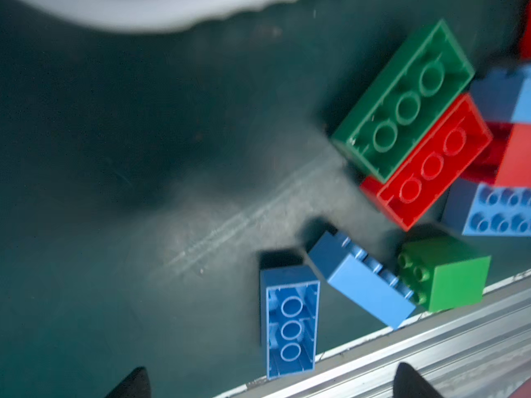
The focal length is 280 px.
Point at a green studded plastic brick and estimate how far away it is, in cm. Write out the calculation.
Pixel: (428, 71)
Edges: (378, 75), (435, 122)
Size in the image = √((435 − 378)² + (122 − 75)²) = 74 px
Physical size ≈ 3.6 cm
Distance from the camera = focal length × physical size / size in the image = 280 × 3.6 / 74 = 13.6 cm
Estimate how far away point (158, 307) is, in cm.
16.8
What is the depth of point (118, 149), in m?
0.134
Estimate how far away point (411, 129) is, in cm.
14.2
